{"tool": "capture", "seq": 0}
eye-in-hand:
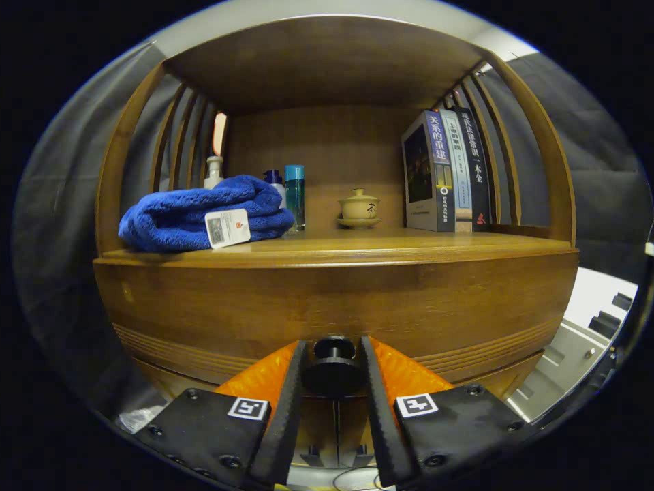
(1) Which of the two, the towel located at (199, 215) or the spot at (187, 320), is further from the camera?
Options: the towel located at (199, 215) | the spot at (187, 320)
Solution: the towel located at (199, 215)
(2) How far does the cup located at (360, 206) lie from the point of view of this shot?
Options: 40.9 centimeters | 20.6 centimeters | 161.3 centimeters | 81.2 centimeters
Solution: 40.9 centimeters
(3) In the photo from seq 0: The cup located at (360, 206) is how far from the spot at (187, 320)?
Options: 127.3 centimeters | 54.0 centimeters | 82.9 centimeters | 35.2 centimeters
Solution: 35.2 centimeters
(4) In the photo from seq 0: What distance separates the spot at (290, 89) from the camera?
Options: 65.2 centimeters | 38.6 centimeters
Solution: 38.6 centimeters
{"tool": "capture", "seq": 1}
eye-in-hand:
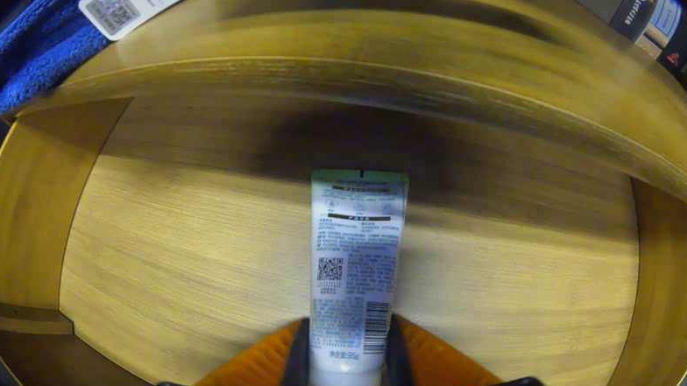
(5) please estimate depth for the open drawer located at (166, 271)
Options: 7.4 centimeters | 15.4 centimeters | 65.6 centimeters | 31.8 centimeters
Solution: 15.4 centimeters
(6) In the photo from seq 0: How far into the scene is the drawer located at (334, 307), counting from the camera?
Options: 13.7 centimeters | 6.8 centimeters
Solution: 13.7 centimeters
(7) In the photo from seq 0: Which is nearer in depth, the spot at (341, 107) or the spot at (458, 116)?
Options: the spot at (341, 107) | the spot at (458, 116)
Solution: the spot at (458, 116)
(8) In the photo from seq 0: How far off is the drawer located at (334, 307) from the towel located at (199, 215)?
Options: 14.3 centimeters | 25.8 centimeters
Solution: 14.3 centimeters
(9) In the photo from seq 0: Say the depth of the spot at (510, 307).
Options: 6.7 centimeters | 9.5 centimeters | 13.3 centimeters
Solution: 13.3 centimeters
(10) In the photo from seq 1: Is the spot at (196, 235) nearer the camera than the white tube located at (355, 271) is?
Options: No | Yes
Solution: No
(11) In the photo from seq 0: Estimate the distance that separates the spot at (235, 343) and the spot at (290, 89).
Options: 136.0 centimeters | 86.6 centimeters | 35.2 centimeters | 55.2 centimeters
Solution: 55.2 centimeters
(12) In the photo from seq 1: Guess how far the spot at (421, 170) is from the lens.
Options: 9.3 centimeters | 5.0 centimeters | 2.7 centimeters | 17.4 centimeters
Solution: 17.4 centimeters
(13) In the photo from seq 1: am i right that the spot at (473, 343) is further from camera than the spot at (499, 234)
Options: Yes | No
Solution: No
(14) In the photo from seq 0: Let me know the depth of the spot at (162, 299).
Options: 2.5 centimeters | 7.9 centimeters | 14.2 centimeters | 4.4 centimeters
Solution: 14.2 centimeters
